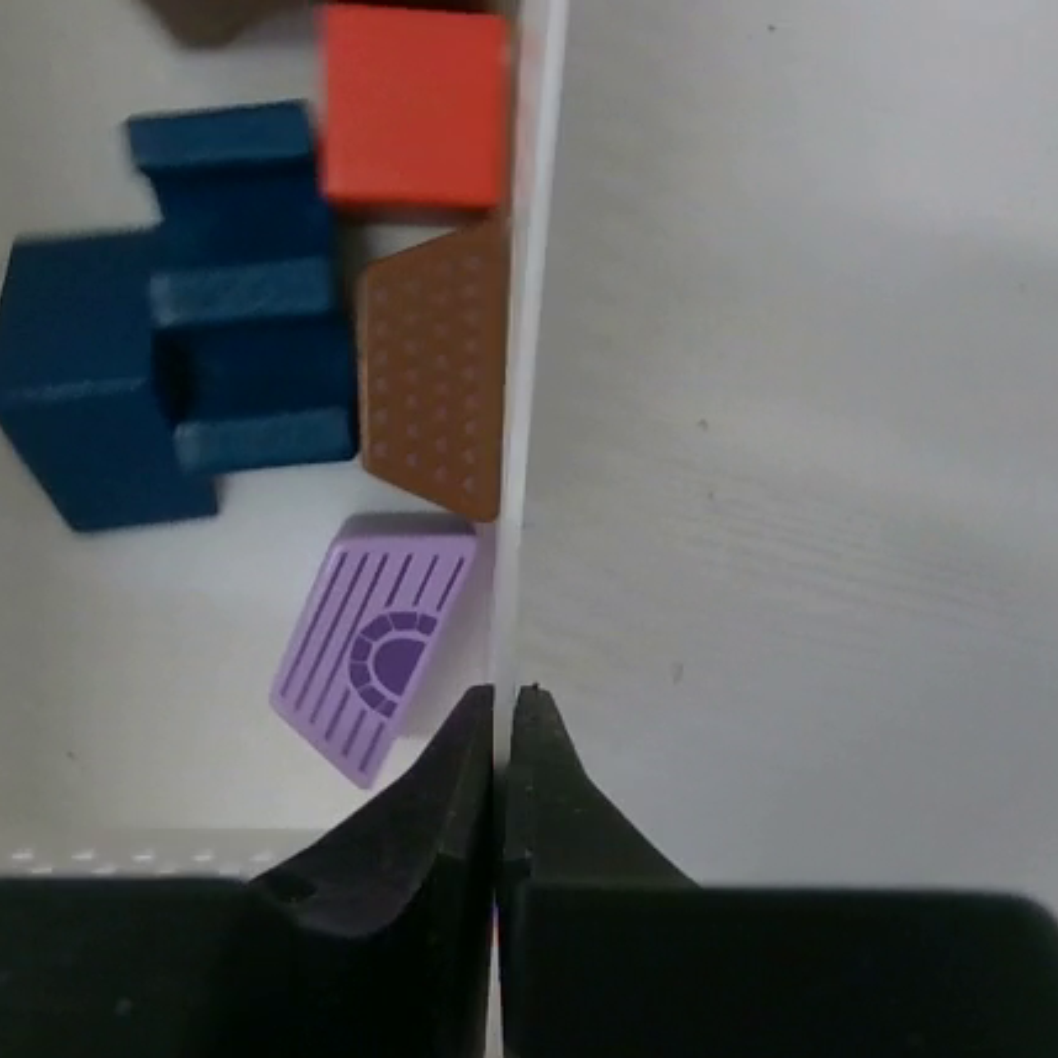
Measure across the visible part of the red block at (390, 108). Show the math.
Physical size ≈ 3.0 cm
Endpoints: (319, 108), (509, 108)
Apparent size = 509 - 319 = 190 px
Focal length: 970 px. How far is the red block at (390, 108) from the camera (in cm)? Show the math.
Distance from the camera = focal length · physical size / apparent size = 970 · 3.0 / 190 = 15.3 cm
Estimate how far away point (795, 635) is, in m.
0.214
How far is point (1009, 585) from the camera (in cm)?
21.7
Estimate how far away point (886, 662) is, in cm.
21.8
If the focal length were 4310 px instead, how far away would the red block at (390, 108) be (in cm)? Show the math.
Distance from the camera = focal length · physical size / apparent size = 4310 · 3.0 / 190 = 68.1 cm
